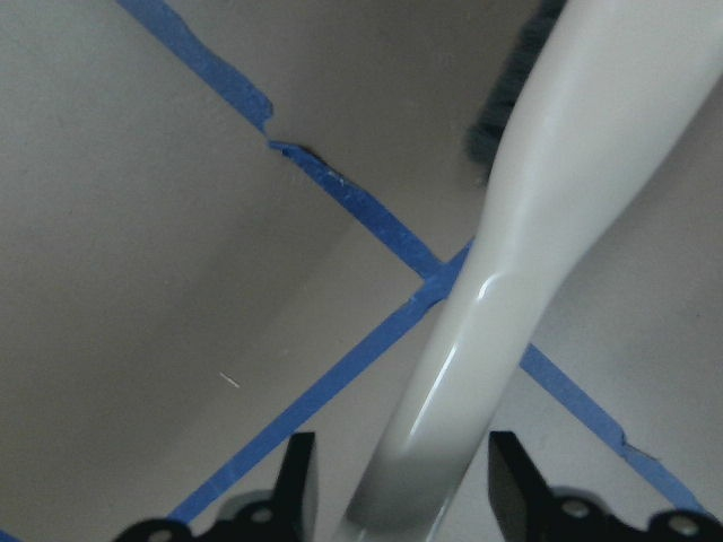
How far is the point at x=534, y=343 from me, looking through this camera? Reply in plain English.
Close to 0.202 m.

Tell me the distance from the viewpoint to the point at x=261, y=339. Reply in plain English.
I'd say 0.203 m.

Distance of the point at x=452, y=224 from the lens? Reply in plain English.
Maybe 0.184 m.

